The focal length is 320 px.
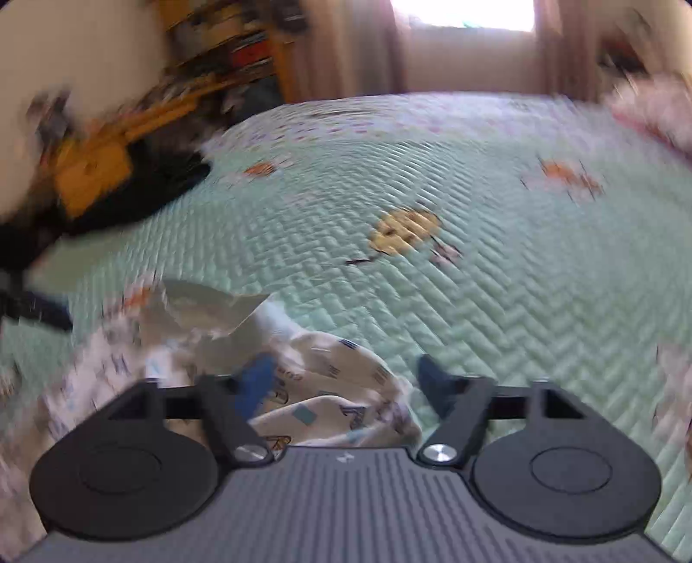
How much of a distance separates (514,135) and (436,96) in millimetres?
634

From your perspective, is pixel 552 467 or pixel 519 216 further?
pixel 519 216

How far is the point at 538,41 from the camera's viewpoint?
1.31 m

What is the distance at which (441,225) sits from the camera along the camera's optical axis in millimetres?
360

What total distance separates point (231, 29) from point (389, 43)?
1.10 meters

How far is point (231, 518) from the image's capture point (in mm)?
39

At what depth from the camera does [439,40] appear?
64.30 inches

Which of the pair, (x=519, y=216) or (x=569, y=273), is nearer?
(x=569, y=273)

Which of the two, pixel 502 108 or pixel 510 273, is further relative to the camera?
pixel 502 108

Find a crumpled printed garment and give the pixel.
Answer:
(329,390)

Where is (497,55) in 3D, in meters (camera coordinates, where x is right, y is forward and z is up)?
(0.997, 1.560, 1.491)

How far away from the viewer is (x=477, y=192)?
0.41 metres

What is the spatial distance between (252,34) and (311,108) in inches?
43.50

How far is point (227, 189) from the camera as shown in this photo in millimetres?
592

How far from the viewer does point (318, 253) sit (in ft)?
1.17

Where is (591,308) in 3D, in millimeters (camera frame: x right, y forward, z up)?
(218, 225, -23)

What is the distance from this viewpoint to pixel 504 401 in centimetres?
8.0

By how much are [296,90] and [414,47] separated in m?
0.87
